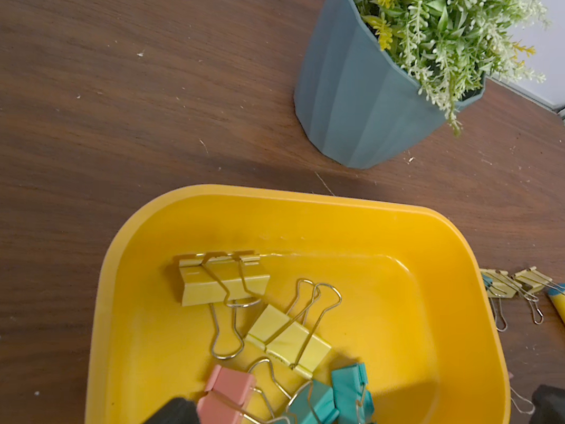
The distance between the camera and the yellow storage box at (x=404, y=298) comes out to 298mm.
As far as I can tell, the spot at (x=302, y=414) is 220mm from the camera.
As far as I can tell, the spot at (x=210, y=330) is 239mm from the camera.
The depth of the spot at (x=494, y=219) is 390mm.
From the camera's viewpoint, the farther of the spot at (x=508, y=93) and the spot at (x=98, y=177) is the spot at (x=508, y=93).
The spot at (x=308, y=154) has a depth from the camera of 318mm.
